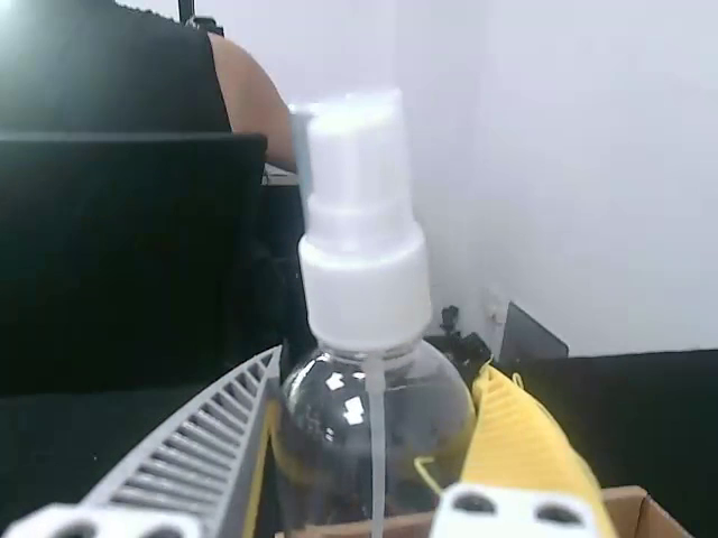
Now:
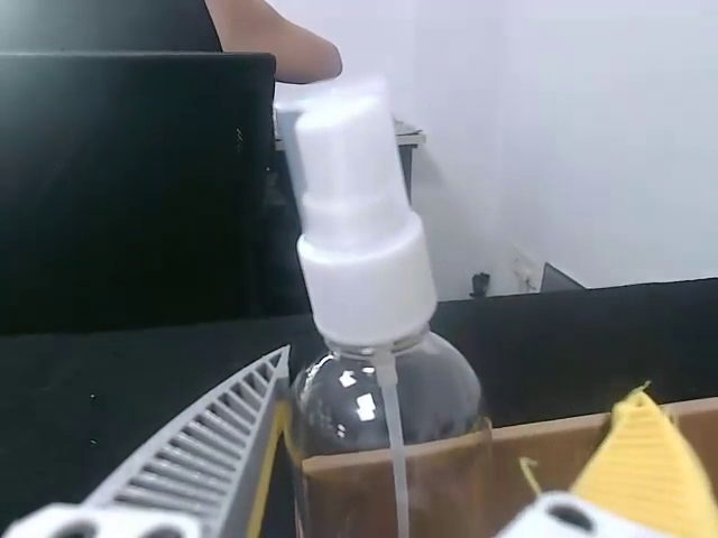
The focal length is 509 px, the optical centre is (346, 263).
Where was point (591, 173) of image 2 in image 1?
[552, 222]
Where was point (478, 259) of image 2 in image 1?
[450, 295]
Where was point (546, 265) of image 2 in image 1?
[511, 303]
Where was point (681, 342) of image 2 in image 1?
[600, 414]
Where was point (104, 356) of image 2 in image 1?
[103, 419]
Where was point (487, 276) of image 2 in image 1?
[456, 309]
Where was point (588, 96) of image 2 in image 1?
[550, 151]
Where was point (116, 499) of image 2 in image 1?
on the gripper
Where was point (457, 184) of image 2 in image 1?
[429, 221]
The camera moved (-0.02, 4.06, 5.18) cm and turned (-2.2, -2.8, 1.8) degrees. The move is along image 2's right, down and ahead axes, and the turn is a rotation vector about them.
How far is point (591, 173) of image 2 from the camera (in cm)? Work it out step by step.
In image 1: (552, 222)
Lens distortion: small
Without the rotation = (552, 222) rotated by (2.2, 2.8, -1.8) degrees = (581, 194)
Shift in y = 194 - 173 = 21 px
Pixels from centre = 194 - 263 = -69 px
Depth = (focal length * move down - pixels from centre * move ahead) / shift = (509 * 4.06 - (-69) * 5.18) / 21 = (2066.54 - (-357.42)) / 21 = 2423.96 / 21 = 115.4 cm
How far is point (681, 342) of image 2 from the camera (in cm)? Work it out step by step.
In image 1: (600, 414)
Lens distortion: small
Without the rotation = (600, 414) rotated by (2.2, 2.8, -1.8) degrees = (633, 388)
Shift in x = 633 - 681 = -48 px
Pixels from centre = 633 - 346 = 287 px
Depth = (focal length * move right - pixels from centre * move ahead) / shift = (509 * (-0.02) - 287 * 5.18) / (-48) = (-10.18 - 1486.66) / (-48) = -1496.84 / (-48) = 31.2 cm
